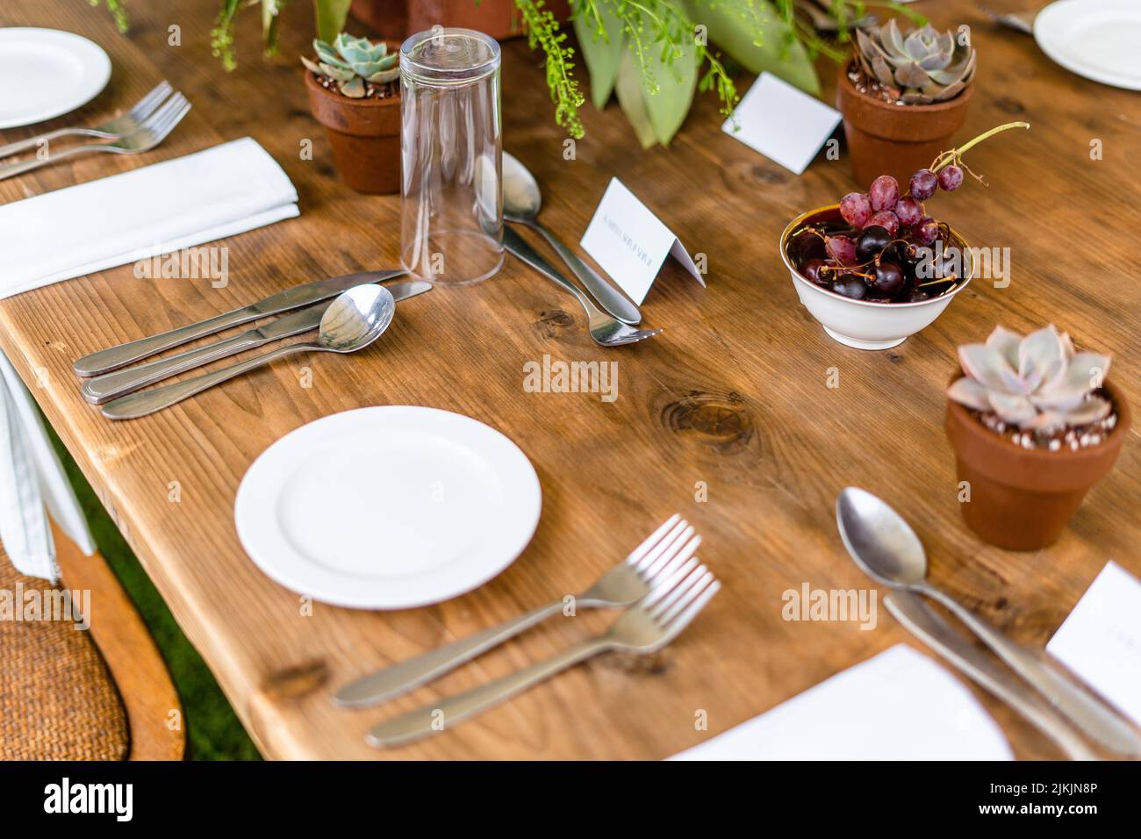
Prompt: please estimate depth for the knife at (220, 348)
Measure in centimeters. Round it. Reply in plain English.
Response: From the lens, the knife at (220, 348) is about 95cm away.

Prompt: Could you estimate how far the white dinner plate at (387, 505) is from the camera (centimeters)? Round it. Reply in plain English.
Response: Looking through the camera, the white dinner plate at (387, 505) is about 84cm away.

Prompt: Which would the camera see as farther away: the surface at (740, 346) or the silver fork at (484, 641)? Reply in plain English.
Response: Of the surface at (740, 346) and the silver fork at (484, 641), the one with the larger depth is the surface at (740, 346).

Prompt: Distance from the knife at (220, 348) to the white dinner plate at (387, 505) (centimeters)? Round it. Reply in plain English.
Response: As the crow flies, the white dinner plate at (387, 505) to the knife at (220, 348) is 18cm.

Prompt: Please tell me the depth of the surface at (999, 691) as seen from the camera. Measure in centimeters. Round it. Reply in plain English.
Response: Relative to the camera, the surface at (999, 691) sits at a depth of 77cm.

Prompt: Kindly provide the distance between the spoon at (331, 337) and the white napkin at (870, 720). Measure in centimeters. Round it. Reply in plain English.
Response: Straight-line distance, the spoon at (331, 337) to the white napkin at (870, 720): 40cm.

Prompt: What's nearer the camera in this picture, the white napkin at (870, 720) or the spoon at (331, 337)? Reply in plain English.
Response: Between the spoon at (331, 337) and the white napkin at (870, 720), the nearer to the camera turns out to be the white napkin.

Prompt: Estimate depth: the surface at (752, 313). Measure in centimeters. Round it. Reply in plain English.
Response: The z-distance from the camera to the surface at (752, 313) is 101cm.

